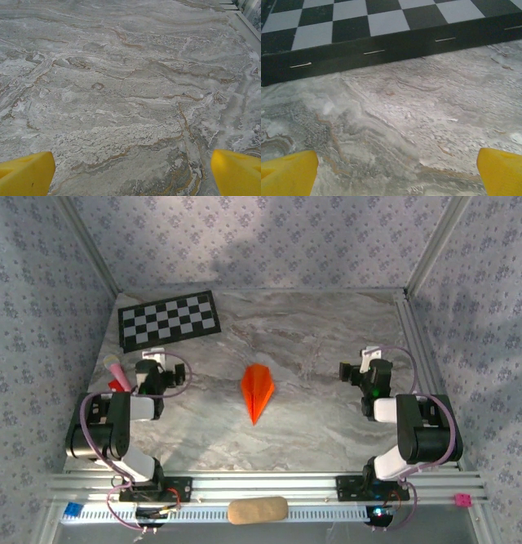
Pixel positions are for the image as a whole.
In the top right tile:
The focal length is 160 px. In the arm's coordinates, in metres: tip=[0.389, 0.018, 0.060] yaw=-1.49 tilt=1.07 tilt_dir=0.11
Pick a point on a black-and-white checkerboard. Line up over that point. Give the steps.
Black-and-white checkerboard: at (371, 20)
Spot straight below the gripper: (398, 173)
Gap right in the picture: about -0.026 m
Gap up in the picture: about 0.146 m
Picture right, in the arm's axes = (cos(yaw), sin(yaw)) = (cos(-1.49), sin(-1.49)) = (0.081, -0.997)
Picture up, in the arm's axes = (-sin(yaw), cos(yaw)) = (0.997, 0.081)
Move = gap right * picture right + gap up * picture up = -0.026 * (0.081, -0.997) + 0.146 * (0.997, 0.081) = (0.143, 0.038) m
New position = tip + move = (0.389, 0.018) + (0.143, 0.038) = (0.532, 0.056) m
Length of the move = sqrt(0.143^2 + 0.038^2) = 0.148 m
Lined up already (within 0.02 m)? 0.148 >= 0.02, so no
